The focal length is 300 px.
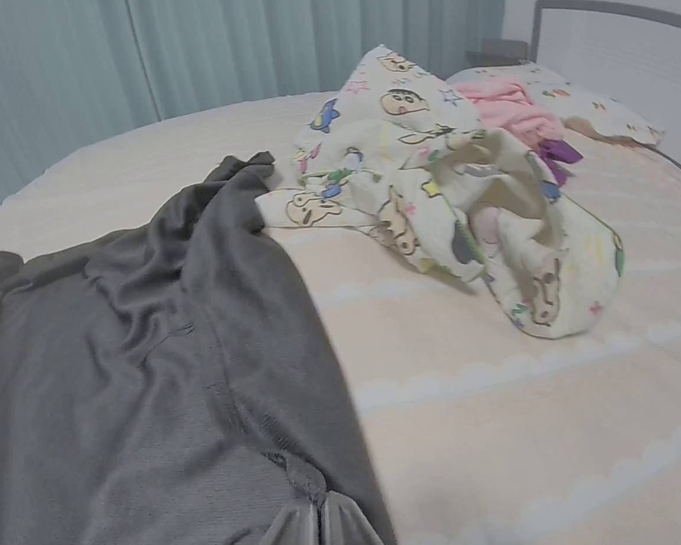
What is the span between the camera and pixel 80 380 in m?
0.144

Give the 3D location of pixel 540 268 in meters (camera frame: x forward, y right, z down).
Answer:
(0.158, 0.112, -0.007)

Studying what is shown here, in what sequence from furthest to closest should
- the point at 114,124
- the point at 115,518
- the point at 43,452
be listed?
the point at 114,124 → the point at 43,452 → the point at 115,518

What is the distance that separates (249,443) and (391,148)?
0.235m

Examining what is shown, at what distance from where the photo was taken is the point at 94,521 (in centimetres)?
8.0

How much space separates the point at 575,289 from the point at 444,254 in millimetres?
86

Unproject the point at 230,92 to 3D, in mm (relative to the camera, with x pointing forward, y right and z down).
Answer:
(1338, -495, -878)

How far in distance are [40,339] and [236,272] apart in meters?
0.179

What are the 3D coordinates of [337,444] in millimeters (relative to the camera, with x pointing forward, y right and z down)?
(108, 0, 67)

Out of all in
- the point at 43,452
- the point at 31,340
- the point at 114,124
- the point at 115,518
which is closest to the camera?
the point at 115,518

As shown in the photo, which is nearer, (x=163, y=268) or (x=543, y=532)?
(x=543, y=532)

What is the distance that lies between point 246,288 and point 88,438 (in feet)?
0.430

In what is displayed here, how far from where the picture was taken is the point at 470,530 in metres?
0.090

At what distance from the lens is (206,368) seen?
0.493 feet

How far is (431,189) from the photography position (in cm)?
20.7

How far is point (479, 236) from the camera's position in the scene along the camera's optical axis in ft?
0.680

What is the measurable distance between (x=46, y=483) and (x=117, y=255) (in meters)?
0.202

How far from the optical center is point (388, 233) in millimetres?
223

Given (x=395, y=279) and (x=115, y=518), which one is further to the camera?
(x=395, y=279)

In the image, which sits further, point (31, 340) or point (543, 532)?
point (31, 340)

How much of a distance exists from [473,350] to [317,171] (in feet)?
0.723

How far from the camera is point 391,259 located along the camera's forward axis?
0.762ft

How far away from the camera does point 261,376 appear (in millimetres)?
138
